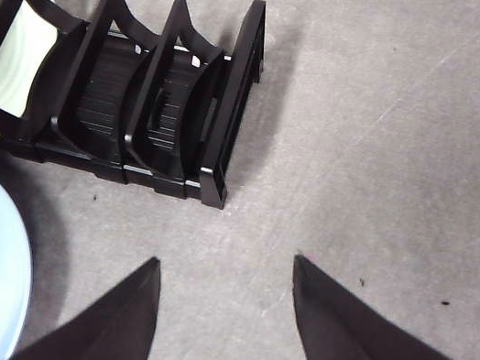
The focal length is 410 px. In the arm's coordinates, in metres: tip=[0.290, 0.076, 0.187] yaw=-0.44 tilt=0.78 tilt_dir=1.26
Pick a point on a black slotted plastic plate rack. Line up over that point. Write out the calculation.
Black slotted plastic plate rack: at (147, 101)
Where the gripper would land: (253, 313)
Offset right in the picture ~ -0.056 m
Offset up in the picture ~ 0.111 m
Picture right, in the arm's axes = (cos(yaw), sin(yaw)) = (cos(-0.44), sin(-0.44)) = (0.905, -0.426)
Picture up, in the arm's axes = (-sin(yaw), cos(yaw)) = (0.426, 0.905)
Move = offset right * picture right + offset up * picture up = -0.056 * (0.905, -0.426) + 0.111 * (0.426, 0.905) = (-0.003, 0.124) m
Goal = tip + move = (0.290, 0.076) + (-0.003, 0.124) = (0.287, 0.200) m
Length of the move = sqrt((-0.003)**2 + 0.124**2) = 0.124 m
Lined up to begin with (within 0.02 m)? 0.124 >= 0.02, so no
